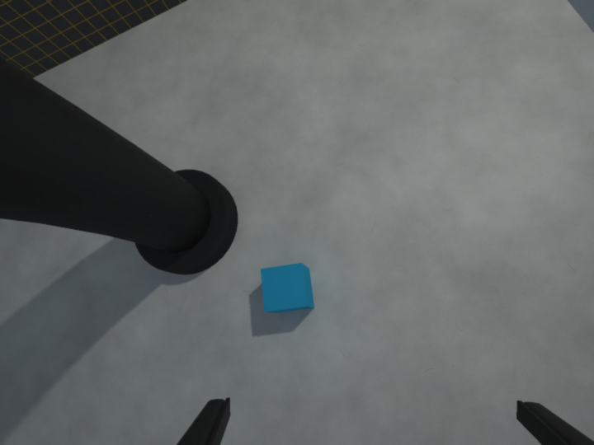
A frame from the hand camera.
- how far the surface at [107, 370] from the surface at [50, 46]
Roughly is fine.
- 21 inches.
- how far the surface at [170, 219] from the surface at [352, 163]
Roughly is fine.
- 6 inches.
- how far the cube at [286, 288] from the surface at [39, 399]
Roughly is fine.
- 10 inches.
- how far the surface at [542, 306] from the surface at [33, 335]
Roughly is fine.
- 16 inches.
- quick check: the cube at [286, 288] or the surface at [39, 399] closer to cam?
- The cube at [286, 288].
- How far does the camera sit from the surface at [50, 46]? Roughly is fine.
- 23 inches.
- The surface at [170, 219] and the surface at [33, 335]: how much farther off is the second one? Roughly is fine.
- 3 inches.
